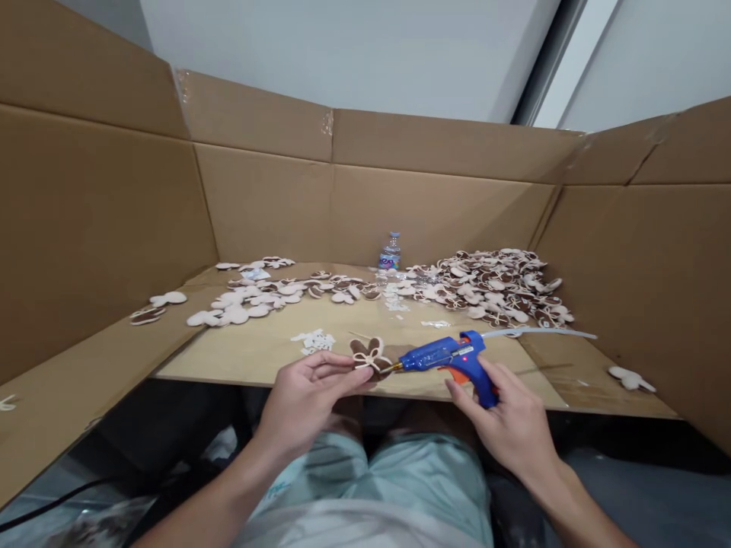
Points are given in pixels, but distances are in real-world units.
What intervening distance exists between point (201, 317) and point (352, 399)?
44.8 cm

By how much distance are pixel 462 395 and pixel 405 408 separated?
16.85 inches

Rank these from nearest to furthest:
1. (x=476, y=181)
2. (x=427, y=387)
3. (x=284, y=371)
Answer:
1. (x=284, y=371)
2. (x=427, y=387)
3. (x=476, y=181)

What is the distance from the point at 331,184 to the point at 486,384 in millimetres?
784

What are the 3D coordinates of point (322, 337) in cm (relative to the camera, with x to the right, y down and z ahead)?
(-8.6, 16.8, 48.9)

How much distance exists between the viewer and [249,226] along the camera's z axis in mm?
772

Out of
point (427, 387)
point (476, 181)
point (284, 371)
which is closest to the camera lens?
point (284, 371)

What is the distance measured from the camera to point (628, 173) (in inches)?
19.26

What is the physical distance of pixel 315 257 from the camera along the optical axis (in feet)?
2.917

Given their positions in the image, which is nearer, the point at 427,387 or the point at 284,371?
the point at 284,371

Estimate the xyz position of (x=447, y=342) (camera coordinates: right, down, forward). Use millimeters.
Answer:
(93, 102, 264)

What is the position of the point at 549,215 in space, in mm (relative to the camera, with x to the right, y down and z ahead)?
(583, -247, 724)

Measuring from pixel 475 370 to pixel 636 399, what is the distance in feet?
1.254

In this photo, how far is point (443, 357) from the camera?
0.839ft

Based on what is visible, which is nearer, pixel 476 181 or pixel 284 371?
pixel 284 371

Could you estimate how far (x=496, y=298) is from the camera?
0.637 meters

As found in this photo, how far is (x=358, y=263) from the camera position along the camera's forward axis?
0.902m

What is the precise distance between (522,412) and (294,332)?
0.408 metres

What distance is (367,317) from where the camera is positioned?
574 millimetres

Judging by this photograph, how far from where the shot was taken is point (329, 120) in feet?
2.196

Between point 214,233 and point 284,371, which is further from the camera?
point 214,233

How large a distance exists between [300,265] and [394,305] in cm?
40.7

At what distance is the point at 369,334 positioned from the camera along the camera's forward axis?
1.682 ft
